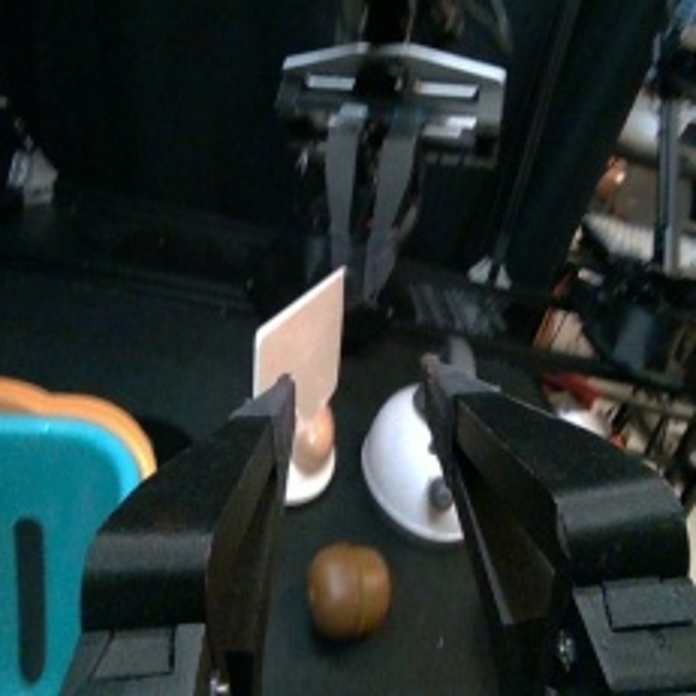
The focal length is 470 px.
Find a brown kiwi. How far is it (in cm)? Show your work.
Location: (344, 589)
Edges: (308, 592), (390, 592)
Size in the image = 390 − 308 = 82 px
True size ≈ 6.3 cm
Distance from the camera = focal length × true size / size in the image = 470 × 6.3 / 82 = 36.1 cm
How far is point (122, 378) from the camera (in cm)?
47.3
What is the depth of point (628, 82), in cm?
76.4
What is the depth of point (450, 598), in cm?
41.5
